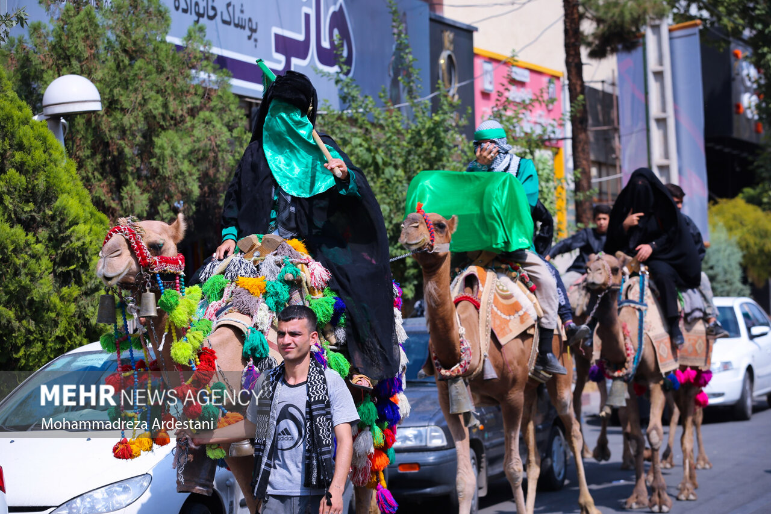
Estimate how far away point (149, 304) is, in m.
9.10
